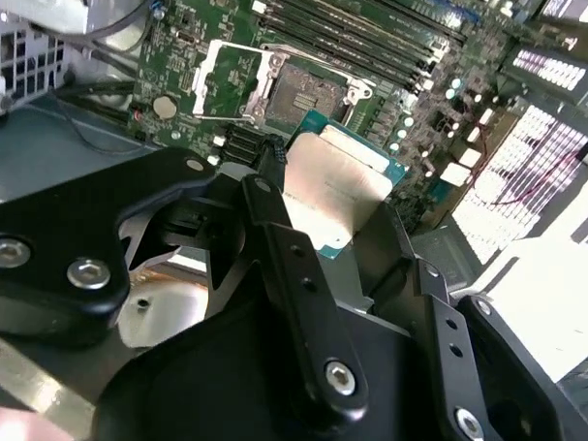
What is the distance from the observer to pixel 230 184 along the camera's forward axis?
11.7cm

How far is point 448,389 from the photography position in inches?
2.92

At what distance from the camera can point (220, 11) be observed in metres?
0.301

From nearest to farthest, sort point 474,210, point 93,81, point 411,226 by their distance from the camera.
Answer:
1. point 474,210
2. point 93,81
3. point 411,226

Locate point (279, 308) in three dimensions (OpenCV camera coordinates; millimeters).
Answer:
(-3, 17, 76)

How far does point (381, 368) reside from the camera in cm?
8.0

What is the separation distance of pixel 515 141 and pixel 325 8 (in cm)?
18.5

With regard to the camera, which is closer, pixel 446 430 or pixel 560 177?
pixel 446 430

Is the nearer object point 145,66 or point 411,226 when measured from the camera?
point 145,66

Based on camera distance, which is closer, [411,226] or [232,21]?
[232,21]

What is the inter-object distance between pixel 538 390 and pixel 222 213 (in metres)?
0.089

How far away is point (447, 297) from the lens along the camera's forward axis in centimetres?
11.2

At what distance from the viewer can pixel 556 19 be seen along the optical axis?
0.273 meters

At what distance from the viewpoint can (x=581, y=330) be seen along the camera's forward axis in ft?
1.722

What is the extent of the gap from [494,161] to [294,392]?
0.318 m

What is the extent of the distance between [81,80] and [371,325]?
0.368 metres

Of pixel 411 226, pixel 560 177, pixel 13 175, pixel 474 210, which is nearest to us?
pixel 560 177

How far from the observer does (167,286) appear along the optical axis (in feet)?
1.520

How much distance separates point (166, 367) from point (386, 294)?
8.4 cm

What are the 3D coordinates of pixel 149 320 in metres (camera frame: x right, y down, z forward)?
(-0.175, 0.121, 0.468)

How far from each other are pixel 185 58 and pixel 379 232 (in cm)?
25.5

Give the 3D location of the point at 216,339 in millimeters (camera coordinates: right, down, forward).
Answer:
(-14, 21, 69)

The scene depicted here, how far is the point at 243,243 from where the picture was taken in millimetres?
105
